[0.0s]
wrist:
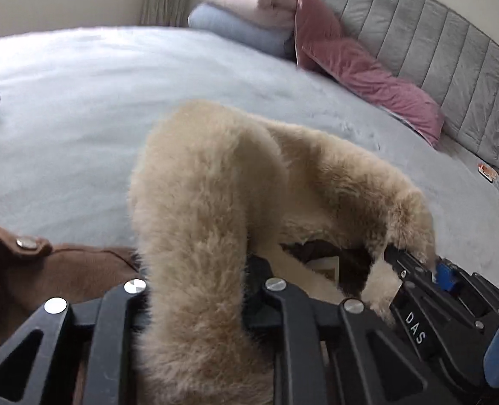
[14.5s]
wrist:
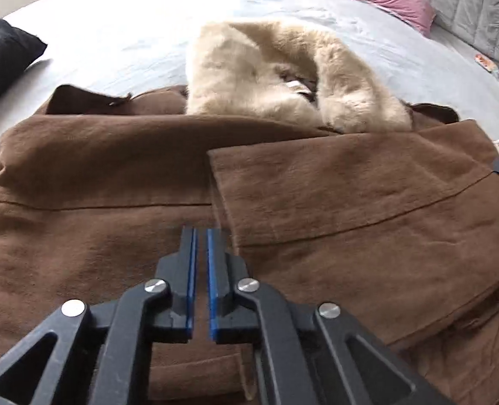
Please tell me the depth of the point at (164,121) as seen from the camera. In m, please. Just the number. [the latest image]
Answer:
0.165
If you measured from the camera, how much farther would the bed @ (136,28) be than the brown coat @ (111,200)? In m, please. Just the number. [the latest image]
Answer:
0.204
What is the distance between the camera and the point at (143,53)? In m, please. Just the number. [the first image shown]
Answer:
0.552
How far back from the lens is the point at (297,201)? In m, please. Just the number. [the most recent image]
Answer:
0.172
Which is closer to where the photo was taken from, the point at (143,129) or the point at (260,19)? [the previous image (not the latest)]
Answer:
point at (143,129)
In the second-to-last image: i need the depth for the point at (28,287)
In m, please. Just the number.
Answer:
0.098
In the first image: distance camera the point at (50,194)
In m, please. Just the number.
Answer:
0.170
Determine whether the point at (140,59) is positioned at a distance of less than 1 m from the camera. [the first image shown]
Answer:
Yes
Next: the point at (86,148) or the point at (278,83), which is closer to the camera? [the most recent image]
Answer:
point at (86,148)
